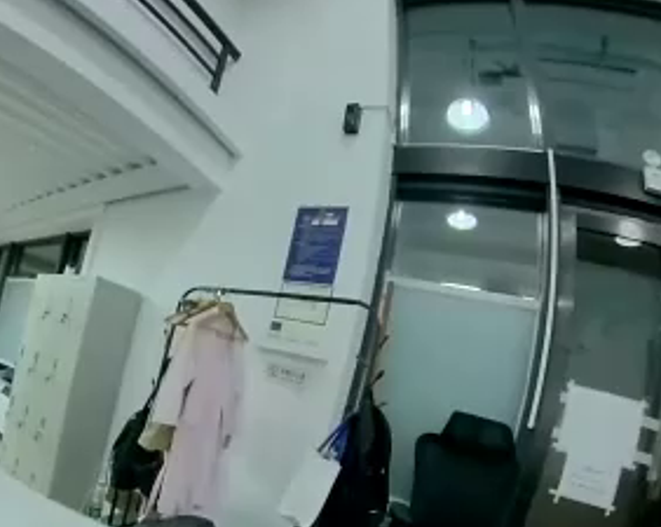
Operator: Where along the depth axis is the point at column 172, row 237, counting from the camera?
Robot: 8.2 ft.
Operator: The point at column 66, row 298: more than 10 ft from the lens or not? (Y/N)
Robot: N.
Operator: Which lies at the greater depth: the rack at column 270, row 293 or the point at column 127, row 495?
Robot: The rack at column 270, row 293.
